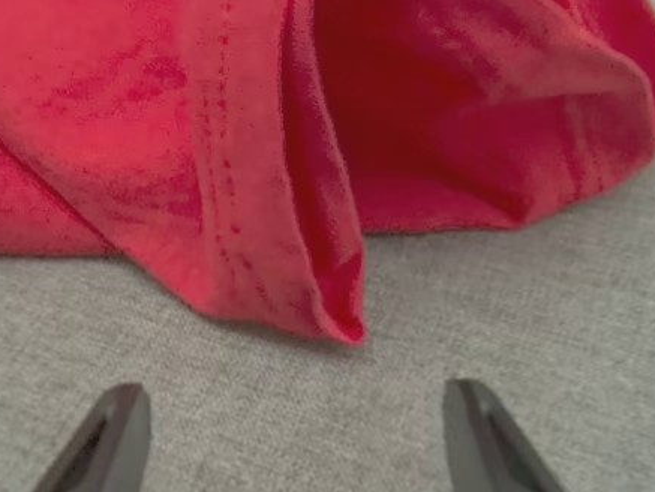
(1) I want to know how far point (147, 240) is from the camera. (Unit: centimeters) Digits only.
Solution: 15.0
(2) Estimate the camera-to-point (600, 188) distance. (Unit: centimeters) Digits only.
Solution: 16.3
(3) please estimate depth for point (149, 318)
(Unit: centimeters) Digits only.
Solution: 14.6
